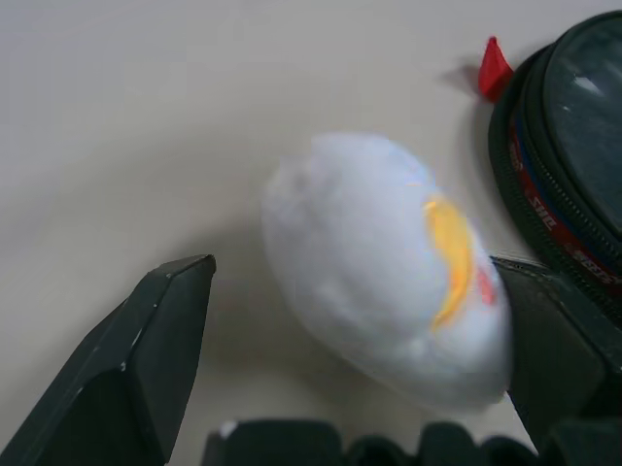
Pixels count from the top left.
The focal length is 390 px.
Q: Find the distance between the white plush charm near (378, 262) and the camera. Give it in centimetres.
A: 6.8 centimetres
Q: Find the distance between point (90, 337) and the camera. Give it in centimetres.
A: 6.2 centimetres
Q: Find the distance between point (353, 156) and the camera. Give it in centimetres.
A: 7.6 centimetres
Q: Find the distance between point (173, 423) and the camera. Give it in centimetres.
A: 7.1 centimetres
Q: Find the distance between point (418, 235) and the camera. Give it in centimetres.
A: 7.1 centimetres
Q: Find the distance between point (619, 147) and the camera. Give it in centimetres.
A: 14.2 centimetres
